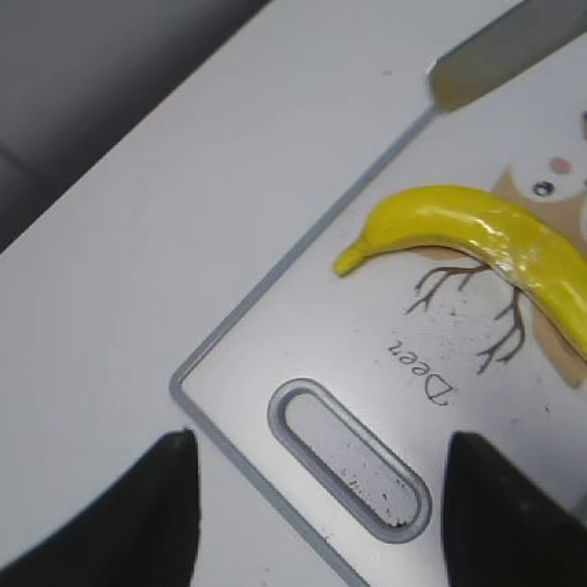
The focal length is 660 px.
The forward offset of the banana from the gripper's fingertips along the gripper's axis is 25 cm.
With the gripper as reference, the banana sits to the right.
